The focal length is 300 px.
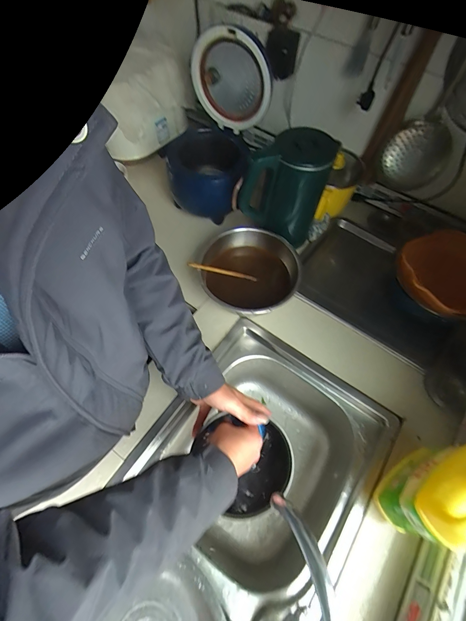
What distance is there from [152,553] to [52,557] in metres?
0.087

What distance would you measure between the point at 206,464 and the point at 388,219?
80.2cm

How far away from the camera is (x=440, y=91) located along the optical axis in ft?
2.103

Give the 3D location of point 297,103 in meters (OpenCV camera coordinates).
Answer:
(0.173, -0.555, 0.794)

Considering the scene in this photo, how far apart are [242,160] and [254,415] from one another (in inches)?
23.60

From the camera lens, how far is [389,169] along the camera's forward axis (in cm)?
71.4

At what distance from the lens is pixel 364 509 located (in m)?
0.524

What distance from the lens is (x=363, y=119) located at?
658 millimetres

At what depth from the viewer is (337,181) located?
0.785 meters

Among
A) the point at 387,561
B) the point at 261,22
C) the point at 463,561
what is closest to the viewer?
the point at 463,561

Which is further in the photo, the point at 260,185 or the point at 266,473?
the point at 260,185

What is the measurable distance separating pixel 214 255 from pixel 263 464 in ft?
1.453

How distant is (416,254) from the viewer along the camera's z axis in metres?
0.758

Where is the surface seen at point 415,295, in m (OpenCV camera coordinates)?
(0.382, -0.032, 0.623)

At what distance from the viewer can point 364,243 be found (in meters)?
0.802

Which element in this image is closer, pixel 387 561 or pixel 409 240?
pixel 387 561

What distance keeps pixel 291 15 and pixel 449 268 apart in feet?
2.296

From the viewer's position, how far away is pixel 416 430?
1.909 feet

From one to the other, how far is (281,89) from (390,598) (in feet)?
3.602

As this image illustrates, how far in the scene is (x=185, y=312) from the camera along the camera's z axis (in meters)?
0.453

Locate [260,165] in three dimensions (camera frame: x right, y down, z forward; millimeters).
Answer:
(57, -296, 606)

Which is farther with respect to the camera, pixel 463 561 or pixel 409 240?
pixel 409 240

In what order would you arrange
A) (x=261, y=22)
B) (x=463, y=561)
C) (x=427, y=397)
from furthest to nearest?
(x=261, y=22), (x=427, y=397), (x=463, y=561)
